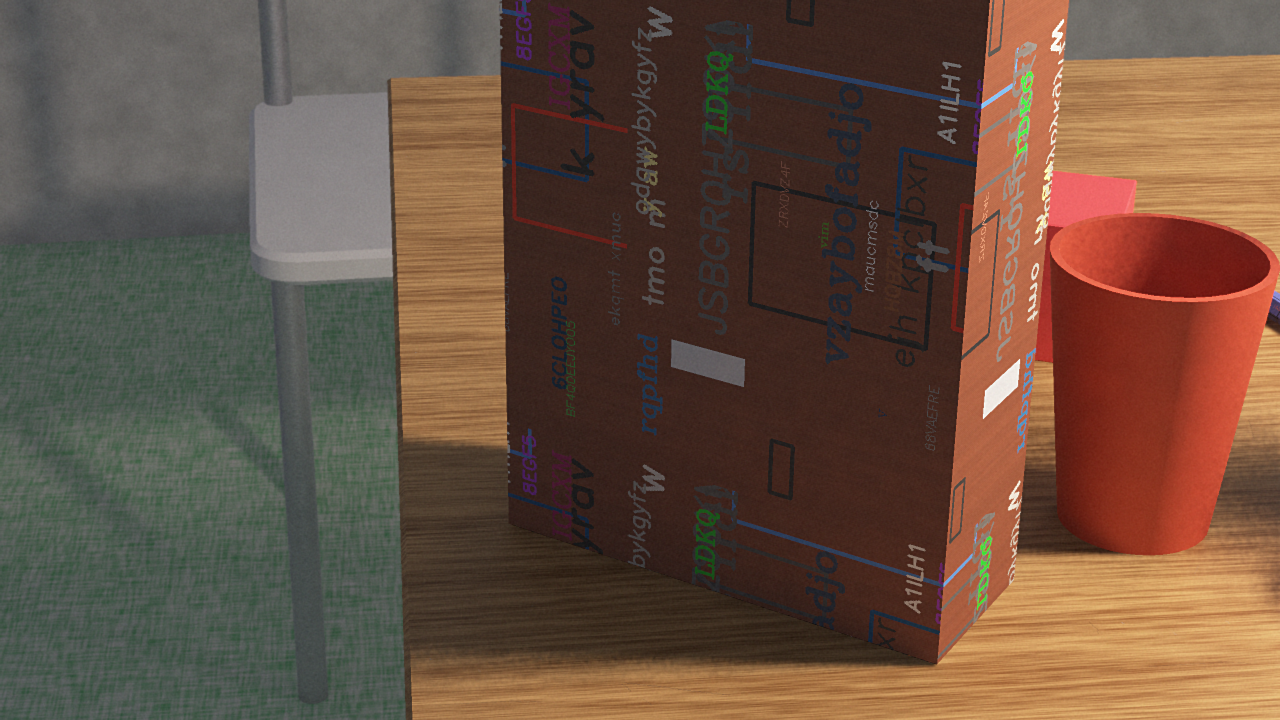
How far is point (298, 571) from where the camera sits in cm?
206.8

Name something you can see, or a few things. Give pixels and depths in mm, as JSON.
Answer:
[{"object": "cup", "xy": [1151, 372], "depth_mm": 712}]

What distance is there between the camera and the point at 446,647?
69.5 cm

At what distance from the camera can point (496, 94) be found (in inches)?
45.62

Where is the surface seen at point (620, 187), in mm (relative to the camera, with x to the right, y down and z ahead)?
(-6, -52, 685)

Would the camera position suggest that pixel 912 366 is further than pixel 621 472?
No

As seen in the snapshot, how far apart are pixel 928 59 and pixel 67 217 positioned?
8.683ft

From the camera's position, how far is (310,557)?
206.3cm

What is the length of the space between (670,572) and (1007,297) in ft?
0.48

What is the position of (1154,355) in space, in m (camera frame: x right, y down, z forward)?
(0.161, -0.001, 0.708)

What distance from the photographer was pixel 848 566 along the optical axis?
0.69 metres

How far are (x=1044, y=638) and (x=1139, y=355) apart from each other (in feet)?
0.31

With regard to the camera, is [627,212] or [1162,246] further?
[1162,246]

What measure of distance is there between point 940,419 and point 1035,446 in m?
0.17

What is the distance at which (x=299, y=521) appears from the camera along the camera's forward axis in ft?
6.71

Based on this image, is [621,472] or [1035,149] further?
[621,472]

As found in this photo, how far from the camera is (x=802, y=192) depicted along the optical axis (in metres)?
0.65

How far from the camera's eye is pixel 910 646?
691 mm
